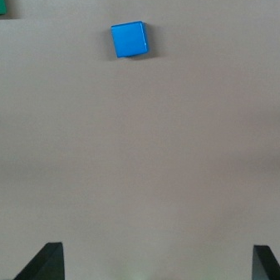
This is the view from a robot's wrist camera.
the blue cube at [129, 39] aperture needed (centimeters) ... 5.4
